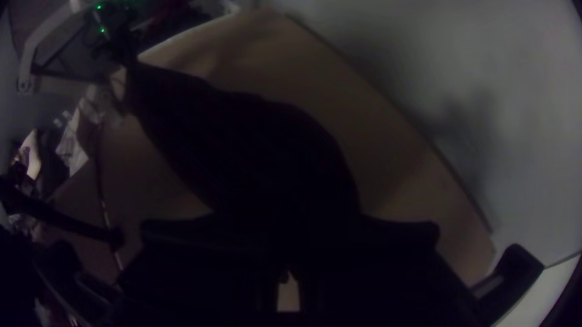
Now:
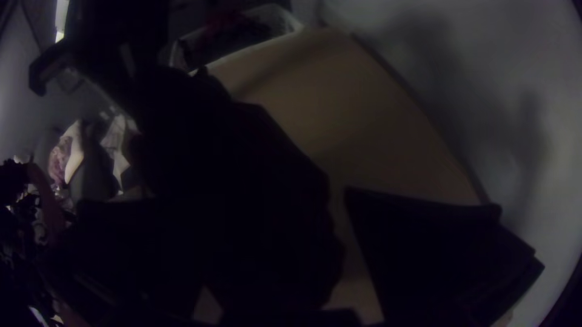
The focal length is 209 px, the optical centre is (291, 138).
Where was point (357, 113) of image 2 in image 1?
[283, 66]
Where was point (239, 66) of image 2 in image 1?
[182, 43]
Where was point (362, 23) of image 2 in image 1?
[293, 3]
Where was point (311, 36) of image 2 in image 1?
[246, 15]
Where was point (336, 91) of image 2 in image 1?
[265, 52]
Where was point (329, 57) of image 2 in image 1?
[260, 29]
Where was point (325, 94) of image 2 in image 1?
[255, 55]
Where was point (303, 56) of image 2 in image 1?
[237, 30]
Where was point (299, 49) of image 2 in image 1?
[234, 26]
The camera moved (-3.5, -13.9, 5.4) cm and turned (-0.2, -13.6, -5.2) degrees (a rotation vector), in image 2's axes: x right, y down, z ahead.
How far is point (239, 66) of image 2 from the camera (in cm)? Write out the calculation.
In image 1: (182, 43)
Lens distortion: too large to triangulate
Depth by eye ≈ 64.5 cm
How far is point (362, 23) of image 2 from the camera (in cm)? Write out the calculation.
In image 1: (293, 3)
Lens distortion: too large to triangulate
Depth by eye ≈ 71.6 cm
